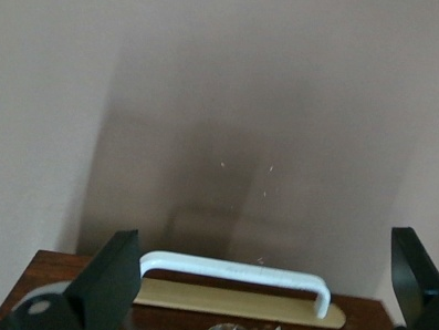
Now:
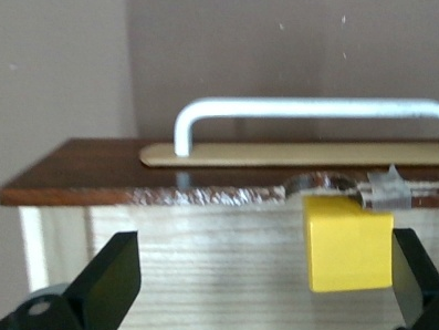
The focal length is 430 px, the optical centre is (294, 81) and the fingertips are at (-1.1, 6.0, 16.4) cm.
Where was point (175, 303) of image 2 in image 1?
out of view
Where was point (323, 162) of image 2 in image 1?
[233, 313]
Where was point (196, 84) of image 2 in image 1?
[142, 192]
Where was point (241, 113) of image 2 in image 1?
[184, 269]
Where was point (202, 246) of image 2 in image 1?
out of view
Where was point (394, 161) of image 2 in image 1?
[280, 319]
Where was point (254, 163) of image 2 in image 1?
[186, 307]
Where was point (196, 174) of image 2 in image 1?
[142, 313]
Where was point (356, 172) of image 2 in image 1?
[254, 327]
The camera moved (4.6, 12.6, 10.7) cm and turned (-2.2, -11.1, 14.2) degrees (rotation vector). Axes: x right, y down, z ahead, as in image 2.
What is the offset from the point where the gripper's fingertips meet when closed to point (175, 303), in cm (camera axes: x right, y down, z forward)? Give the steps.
In image 1: out of view, so can't triangulate
Depth ≈ 29.8 cm
Right of the camera ≈ -8.4 cm
Down from the camera ≈ 15.6 cm
From the fingertips = (right, down, depth) - fingertips = (-8.4, 15.6, 29.8) - (-1.1, 6.0, 16.4) = (-7.3, 9.6, 13.4) cm
Would closing now pinch that exact spot? no
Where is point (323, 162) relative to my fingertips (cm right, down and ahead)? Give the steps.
In image 1: (233, 313)
Lens distortion: small
Corrected for the turn = (233, 313) rotated by (2.2, 11.1, -14.2) degrees = (372, 291)
Shift in y = 291 - 162 = 129 px
Pixels from centre = 291 - 81 = 210 px
Depth = (focal length × move down - pixels from centre × move ahead) / shift = (430 × 12.6 - 210 × 10.7) / 129 = (5418 - 2247) / 129 = 3171 / 129 = 24.6 cm
Right of the camera = (x - centre x) × depth / focal length = (323 - 294) × 24.6 / 430 = 1.7 cm
Down from the camera = (y - centre y) × depth / focal length = (162 - 81) × 24.6 / 430 = 4.6 cm
From the fingertips = (right, down, depth) - fingertips = (1.7, 4.6, 24.6) - (-1.1, 6.0, 16.4) = (2.8, -1.4, 8.2) cm
Would closing now pinch that exact spot? no
